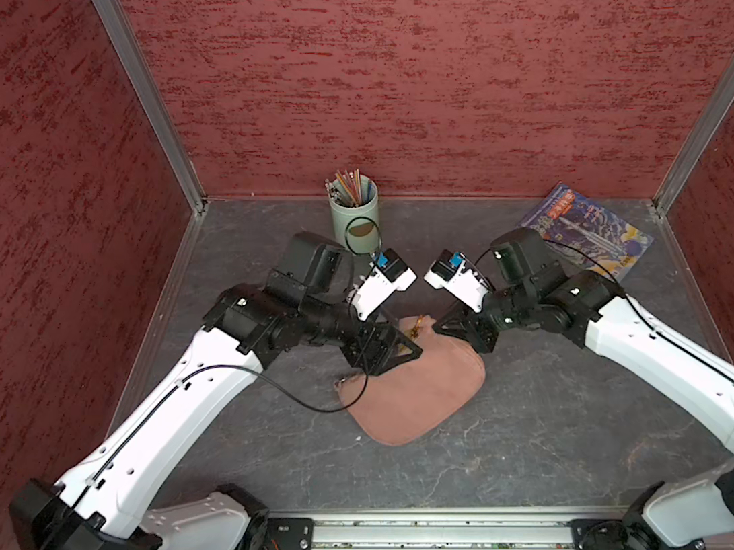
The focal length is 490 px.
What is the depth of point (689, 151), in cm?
112.3
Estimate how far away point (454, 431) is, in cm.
87.1
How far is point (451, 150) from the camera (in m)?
1.15
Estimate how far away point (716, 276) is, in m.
1.06
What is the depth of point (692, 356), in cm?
48.7
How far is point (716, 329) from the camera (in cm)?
106.2
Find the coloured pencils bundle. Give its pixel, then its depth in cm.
(346, 184), 106.5 cm
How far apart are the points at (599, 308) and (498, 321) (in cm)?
15.7
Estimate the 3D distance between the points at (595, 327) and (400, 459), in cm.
46.4
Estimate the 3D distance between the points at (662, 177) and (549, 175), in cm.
28.2
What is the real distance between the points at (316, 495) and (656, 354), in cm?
59.7
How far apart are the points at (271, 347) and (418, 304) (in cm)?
56.1
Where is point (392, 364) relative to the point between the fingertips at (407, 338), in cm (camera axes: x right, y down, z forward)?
-1.9, 2.1, -6.2
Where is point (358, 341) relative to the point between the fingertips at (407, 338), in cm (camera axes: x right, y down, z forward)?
-6.1, -1.3, -8.4
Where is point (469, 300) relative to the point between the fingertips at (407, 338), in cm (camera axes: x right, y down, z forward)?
8.7, -5.7, -1.5
